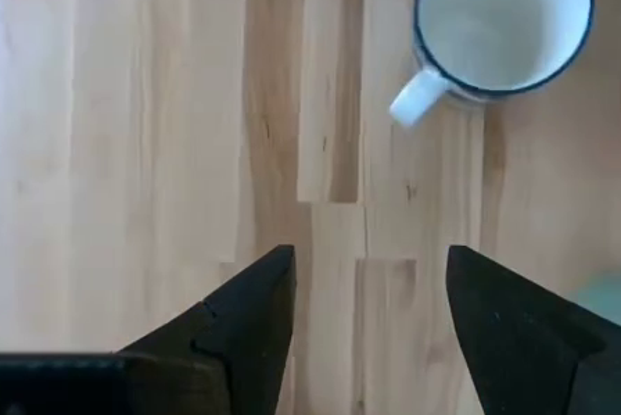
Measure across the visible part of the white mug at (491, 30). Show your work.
Real size ≈ 8.3 cm
Edges: (413, 30), (589, 30)
Size in the image = 589 − 413 = 176 px
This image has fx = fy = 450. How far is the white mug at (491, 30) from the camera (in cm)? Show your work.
Depth = focal length × real size / size in the image = 450 × 8.3 / 176 = 21.2 cm
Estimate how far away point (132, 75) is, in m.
0.341
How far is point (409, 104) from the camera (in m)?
0.235
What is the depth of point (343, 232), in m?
0.329
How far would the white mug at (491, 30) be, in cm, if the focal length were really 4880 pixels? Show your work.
Depth = focal length × real size / size in the image = 4880 × 8.3 / 176 = 230.1 cm
